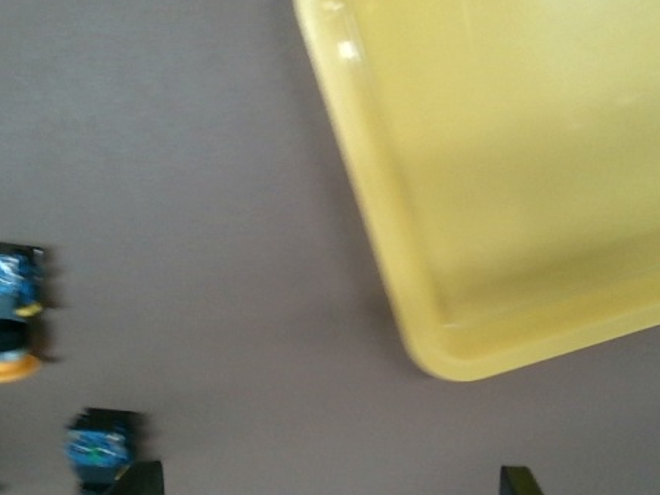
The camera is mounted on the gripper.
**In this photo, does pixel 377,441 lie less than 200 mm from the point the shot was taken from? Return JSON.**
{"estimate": false}

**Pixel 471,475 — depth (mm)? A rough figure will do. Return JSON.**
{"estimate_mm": 392}

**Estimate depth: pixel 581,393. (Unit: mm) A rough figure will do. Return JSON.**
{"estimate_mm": 373}

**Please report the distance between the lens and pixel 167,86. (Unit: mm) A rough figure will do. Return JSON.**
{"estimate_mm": 340}

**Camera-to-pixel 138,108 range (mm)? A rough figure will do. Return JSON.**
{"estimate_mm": 344}

